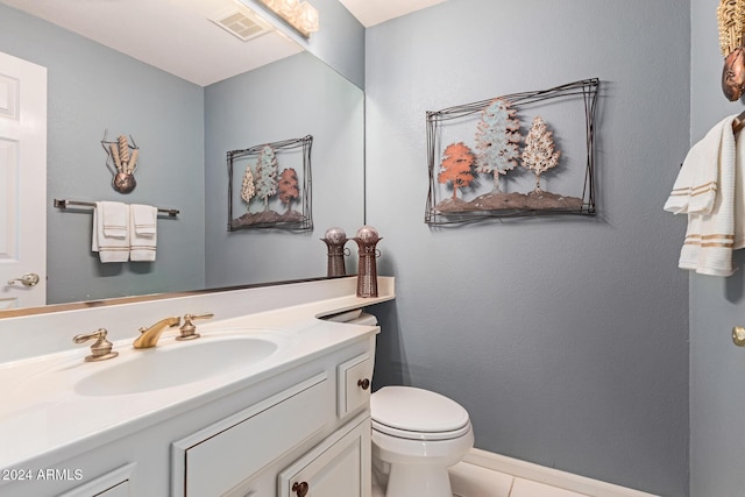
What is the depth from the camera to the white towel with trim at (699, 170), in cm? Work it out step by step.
Edges: (731, 115), (687, 214)
True size across the view: about 28.9 cm
Size in the image = sqrt((731 - 687)^2 + (214 - 115)^2) = 108 px
Focal length: about 340 px
Distance = focal length * true size / size in the image = 340 * 28.9 / 108 = 91.0 cm
